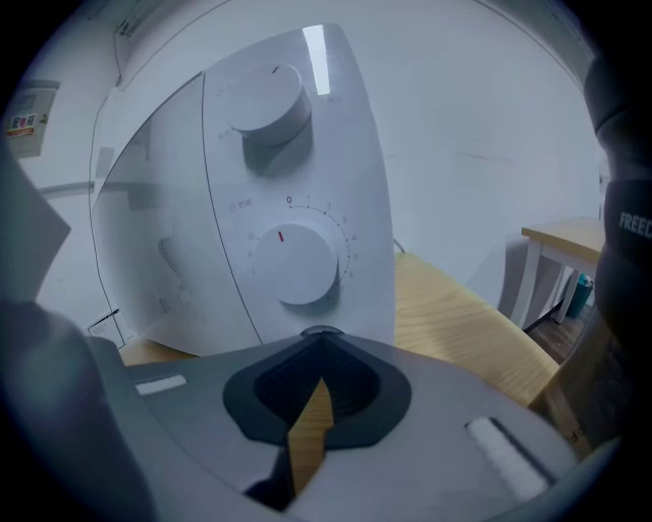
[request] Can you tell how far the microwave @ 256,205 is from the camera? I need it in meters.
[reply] Approximately 0.08 meters
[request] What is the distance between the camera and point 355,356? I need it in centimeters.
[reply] Approximately 8 centimeters
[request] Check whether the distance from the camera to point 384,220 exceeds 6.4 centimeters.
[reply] Yep
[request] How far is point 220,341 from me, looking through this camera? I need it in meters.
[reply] Approximately 0.12 meters
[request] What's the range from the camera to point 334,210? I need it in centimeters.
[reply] Approximately 8 centimeters
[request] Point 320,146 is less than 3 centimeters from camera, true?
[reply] Nope
